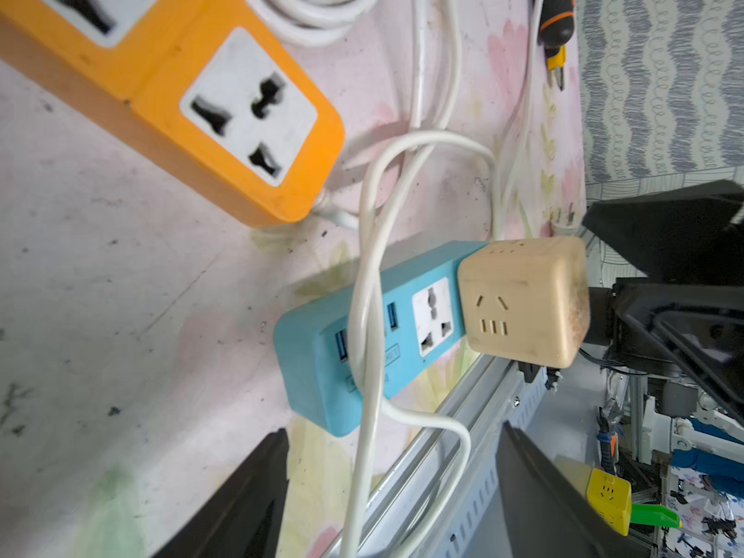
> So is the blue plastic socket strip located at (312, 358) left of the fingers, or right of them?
left
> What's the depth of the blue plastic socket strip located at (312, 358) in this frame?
12.2 centimetres
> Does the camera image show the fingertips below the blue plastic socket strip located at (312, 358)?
yes
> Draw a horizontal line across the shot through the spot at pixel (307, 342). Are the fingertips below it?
yes
